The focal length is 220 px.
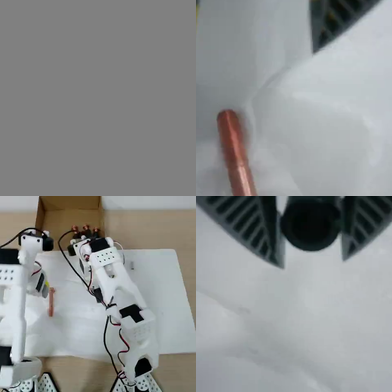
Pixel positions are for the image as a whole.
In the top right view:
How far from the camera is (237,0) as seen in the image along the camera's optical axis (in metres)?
0.192

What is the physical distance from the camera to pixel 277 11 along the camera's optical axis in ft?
0.639

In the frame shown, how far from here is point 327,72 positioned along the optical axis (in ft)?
0.701

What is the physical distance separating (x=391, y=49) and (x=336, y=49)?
2.03 inches

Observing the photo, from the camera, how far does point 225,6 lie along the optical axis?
0.636 ft

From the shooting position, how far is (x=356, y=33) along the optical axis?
0.652 feet

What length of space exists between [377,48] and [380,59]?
1.1 cm

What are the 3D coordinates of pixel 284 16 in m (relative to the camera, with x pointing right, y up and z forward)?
(-0.008, 0.072, 0.196)

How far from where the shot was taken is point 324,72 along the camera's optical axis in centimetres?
21.3

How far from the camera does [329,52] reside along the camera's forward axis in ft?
0.674

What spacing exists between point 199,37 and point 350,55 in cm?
13.9

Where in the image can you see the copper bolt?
(237, 160)

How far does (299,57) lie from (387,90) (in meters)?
0.095

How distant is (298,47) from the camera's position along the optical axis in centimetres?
20.5

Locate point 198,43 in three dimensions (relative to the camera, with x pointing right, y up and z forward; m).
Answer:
(-0.087, 0.050, 0.207)
